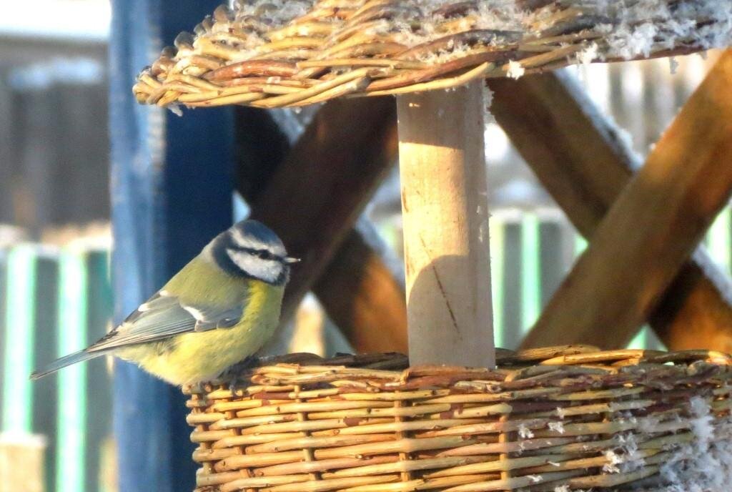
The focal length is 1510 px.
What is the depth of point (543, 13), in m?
0.466
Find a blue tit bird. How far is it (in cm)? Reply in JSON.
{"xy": [204, 310], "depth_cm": 62.3}
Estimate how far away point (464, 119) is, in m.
0.530
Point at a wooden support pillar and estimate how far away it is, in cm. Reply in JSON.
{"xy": [445, 225], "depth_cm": 53.2}
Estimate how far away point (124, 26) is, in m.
0.649
